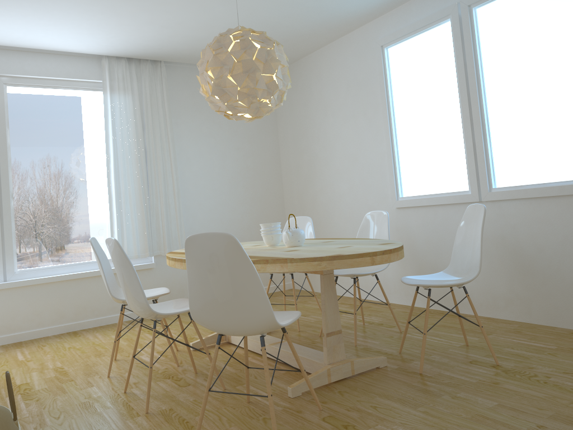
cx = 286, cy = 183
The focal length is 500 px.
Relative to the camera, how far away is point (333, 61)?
528cm

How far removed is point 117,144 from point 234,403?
10.9 ft

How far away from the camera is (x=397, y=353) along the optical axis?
3.15 m

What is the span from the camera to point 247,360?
246cm

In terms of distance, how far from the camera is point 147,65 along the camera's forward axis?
209 inches

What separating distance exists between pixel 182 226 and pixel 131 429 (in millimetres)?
3117

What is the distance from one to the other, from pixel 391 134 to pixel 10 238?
3649 millimetres

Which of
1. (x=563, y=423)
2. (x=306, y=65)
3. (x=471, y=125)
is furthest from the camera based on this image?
(x=306, y=65)

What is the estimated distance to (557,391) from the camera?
7.64 feet

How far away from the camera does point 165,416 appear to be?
246 centimetres

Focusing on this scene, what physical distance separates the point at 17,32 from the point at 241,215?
9.57ft

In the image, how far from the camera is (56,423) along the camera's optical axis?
2.50m

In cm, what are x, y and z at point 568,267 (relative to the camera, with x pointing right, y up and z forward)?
(189, -56, 332)

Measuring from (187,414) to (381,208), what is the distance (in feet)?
9.35

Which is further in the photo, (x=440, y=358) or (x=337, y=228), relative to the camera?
(x=337, y=228)

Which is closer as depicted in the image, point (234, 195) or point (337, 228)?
point (337, 228)

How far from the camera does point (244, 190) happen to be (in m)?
5.90

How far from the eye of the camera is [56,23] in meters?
4.18

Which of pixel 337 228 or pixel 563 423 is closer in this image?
pixel 563 423

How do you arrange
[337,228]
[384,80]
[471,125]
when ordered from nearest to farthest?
[471,125] < [384,80] < [337,228]

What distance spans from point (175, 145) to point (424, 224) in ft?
9.17

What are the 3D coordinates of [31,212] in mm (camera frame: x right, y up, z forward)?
(-2428, -274, 4717)

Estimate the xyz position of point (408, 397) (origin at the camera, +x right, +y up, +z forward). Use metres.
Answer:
(0.60, -1.04, 2.42)
